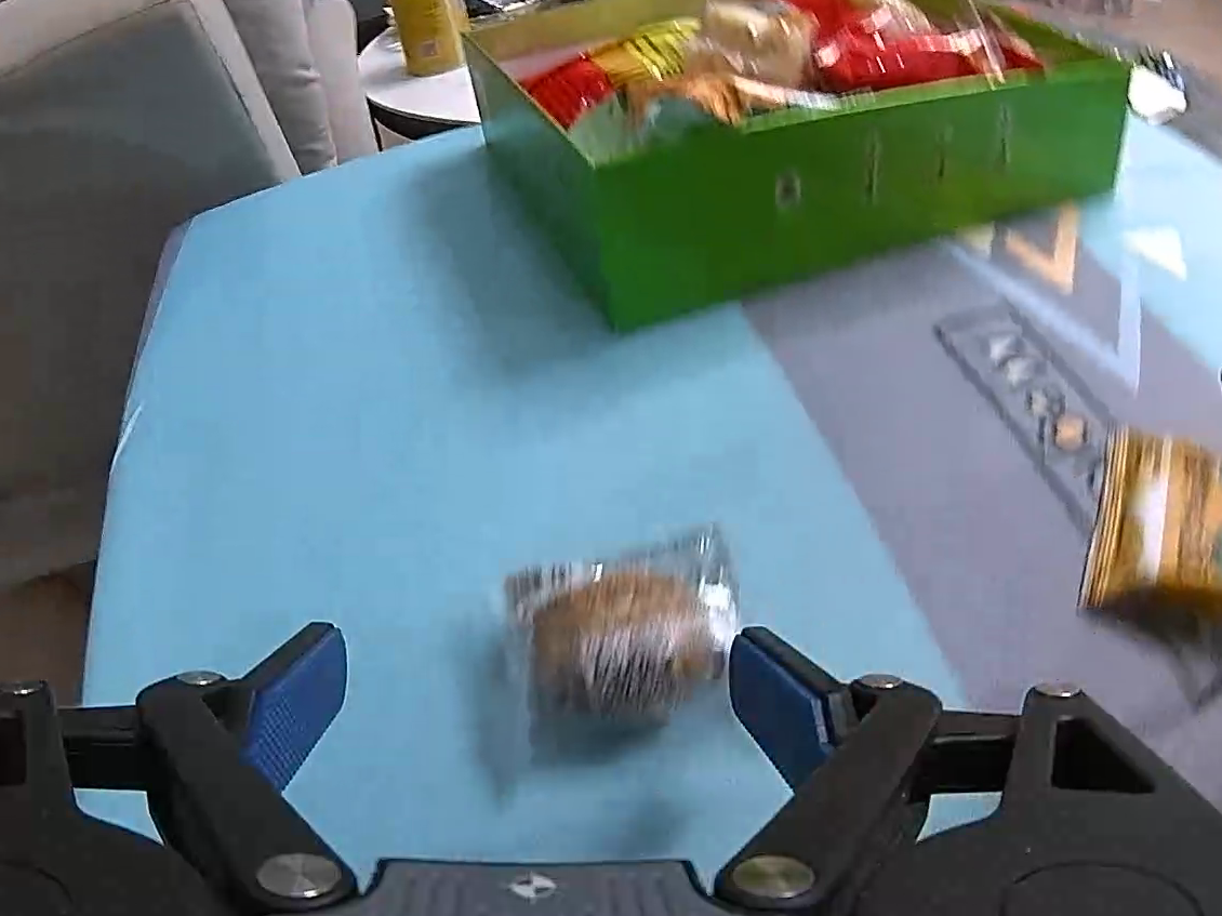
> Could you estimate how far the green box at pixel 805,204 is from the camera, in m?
~0.270 m.
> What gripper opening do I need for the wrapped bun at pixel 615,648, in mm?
~51 mm.
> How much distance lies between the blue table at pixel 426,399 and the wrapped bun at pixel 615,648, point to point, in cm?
~13.8 cm.
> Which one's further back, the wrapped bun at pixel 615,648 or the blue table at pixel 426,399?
The blue table.
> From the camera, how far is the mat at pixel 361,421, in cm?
~28.1 cm.
